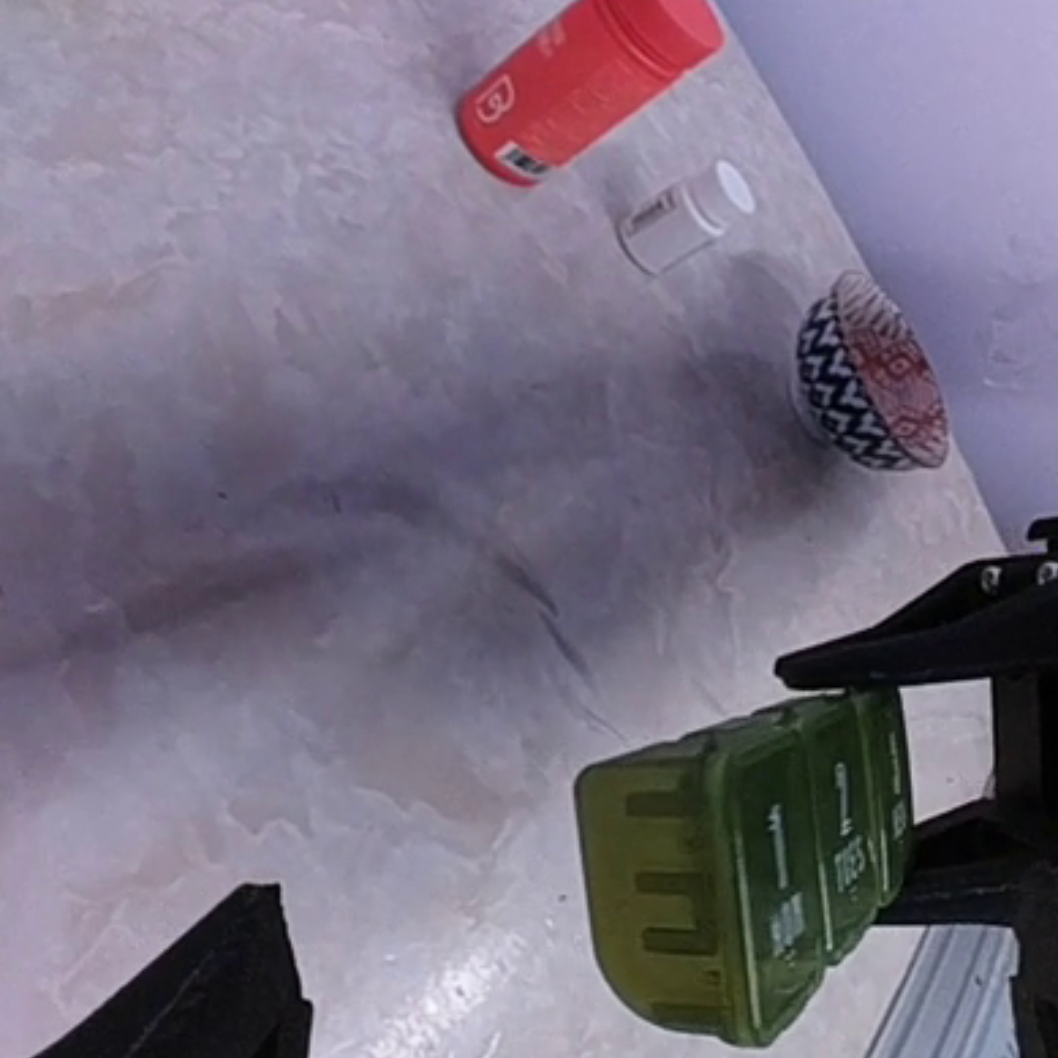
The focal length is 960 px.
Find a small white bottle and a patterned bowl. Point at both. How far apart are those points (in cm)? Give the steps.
Small white bottle: at (700, 208), depth ≈ 42.8 cm
Patterned bowl: at (868, 398), depth ≈ 46.0 cm
Difference in the image plane ≈ 11.9 cm
Depth difference = 46.0 - 42.8 = 3.2 cm
Straight-line distance = sqrt(difference in the image plane^2 + depth difference^2) = sqrt(11.9^2 + 3.2^2) = 12.3 cm
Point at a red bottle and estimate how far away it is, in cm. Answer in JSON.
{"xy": [645, 25], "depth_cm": 33.3}
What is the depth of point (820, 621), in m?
0.454
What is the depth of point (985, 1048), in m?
0.416
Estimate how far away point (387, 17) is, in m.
0.379
